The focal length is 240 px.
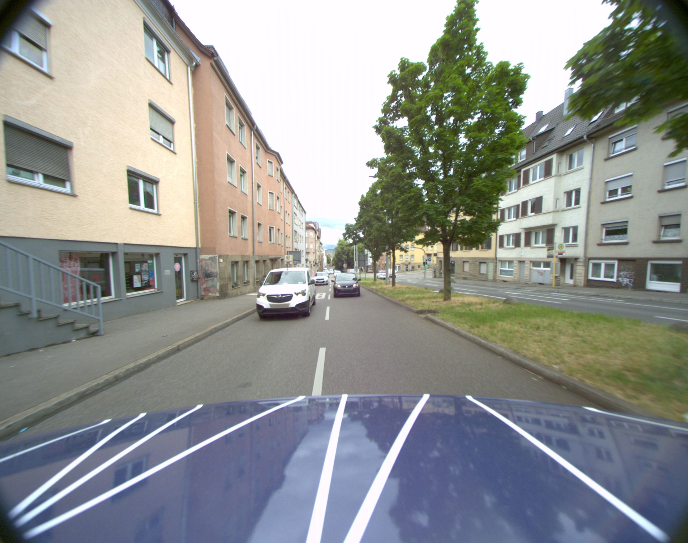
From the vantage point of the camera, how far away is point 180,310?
32.5ft

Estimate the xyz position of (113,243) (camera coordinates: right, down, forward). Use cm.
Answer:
(-719, -94, 749)

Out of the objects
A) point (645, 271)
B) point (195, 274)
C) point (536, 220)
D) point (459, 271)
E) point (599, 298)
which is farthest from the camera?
point (459, 271)

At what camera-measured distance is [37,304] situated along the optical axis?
4.59 m

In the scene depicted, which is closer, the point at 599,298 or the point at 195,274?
the point at 195,274

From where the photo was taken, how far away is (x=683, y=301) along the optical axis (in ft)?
36.7

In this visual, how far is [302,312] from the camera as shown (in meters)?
8.02

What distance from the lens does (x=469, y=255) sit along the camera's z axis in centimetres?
3418

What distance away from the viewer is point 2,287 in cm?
511

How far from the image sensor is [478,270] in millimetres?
31822

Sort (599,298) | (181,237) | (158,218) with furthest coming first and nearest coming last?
(599,298), (181,237), (158,218)

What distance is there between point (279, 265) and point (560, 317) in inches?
896

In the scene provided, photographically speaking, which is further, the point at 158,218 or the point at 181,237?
the point at 181,237

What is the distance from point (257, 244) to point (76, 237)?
39.8ft

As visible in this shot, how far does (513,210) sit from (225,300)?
94.5ft

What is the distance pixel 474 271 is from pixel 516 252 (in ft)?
25.1

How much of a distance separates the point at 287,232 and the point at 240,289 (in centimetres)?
1723

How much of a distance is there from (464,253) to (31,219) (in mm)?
38635

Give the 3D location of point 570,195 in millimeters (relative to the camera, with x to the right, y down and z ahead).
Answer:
(18936, -6660, 20356)

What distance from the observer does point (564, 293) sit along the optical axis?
54.0 feet

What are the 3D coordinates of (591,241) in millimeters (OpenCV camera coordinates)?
(18272, -2459, 17918)

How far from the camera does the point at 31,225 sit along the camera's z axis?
18.2 feet

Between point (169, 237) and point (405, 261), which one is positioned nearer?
point (169, 237)
